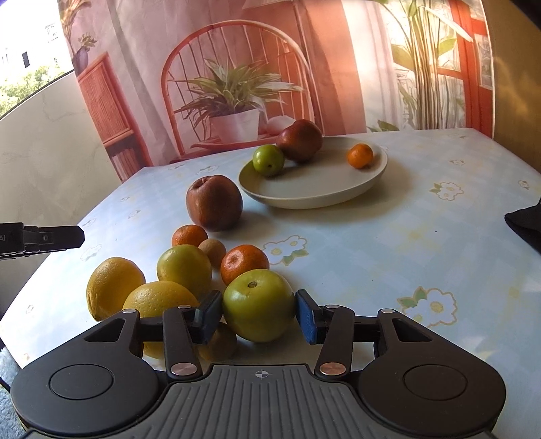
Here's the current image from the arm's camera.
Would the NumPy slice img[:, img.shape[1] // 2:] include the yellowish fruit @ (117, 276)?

no

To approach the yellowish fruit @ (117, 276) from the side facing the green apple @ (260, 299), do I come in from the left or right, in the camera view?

right

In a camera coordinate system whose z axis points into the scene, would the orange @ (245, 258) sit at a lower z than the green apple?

no

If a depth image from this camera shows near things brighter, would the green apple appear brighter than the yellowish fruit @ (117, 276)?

yes

